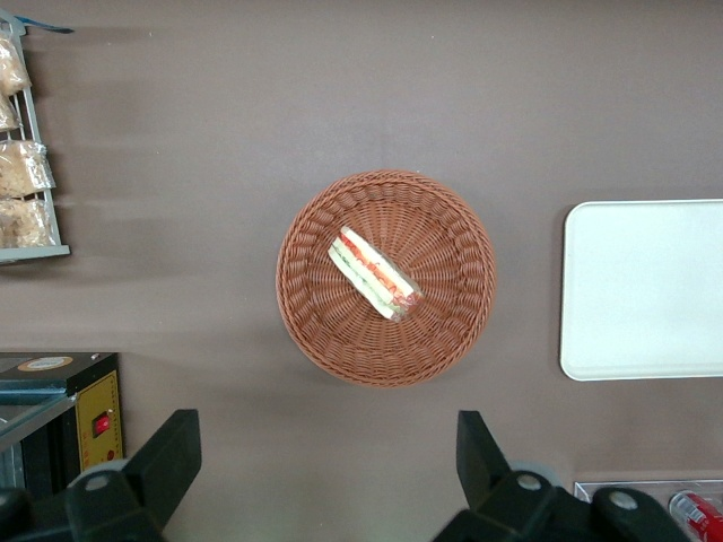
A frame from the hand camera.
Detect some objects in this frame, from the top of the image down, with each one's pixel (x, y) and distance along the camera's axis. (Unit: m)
- gray wire rack: [23, 102], 0.593 m
- packaged bread: [25, 171], 0.573 m
- packaged bread: [26, 224], 0.576 m
- brown wicker basket: [430, 233], 0.616 m
- white tray: [643, 283], 0.644 m
- packaged bread: [392, 293], 0.518 m

